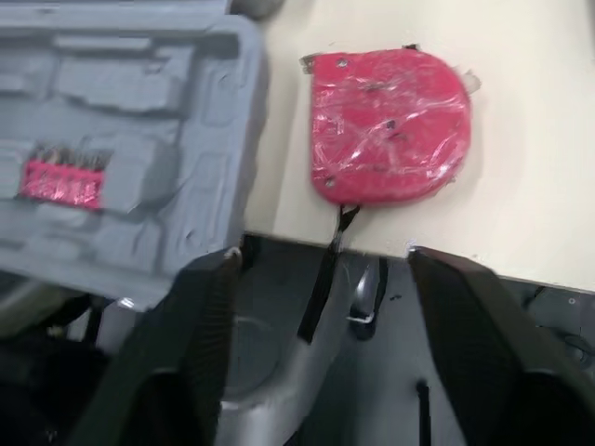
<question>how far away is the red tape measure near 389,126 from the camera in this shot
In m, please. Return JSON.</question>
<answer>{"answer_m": 0.136}</answer>
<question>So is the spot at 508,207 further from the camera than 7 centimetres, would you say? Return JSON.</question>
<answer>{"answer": true}</answer>
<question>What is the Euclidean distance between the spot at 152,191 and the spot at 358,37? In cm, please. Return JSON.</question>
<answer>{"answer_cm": 11.2}</answer>
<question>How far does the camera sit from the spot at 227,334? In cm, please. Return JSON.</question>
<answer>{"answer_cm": 8.4}</answer>
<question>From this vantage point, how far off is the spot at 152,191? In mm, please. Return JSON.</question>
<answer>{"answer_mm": 155}</answer>
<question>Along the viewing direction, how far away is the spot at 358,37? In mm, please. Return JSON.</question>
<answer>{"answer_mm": 158}</answer>
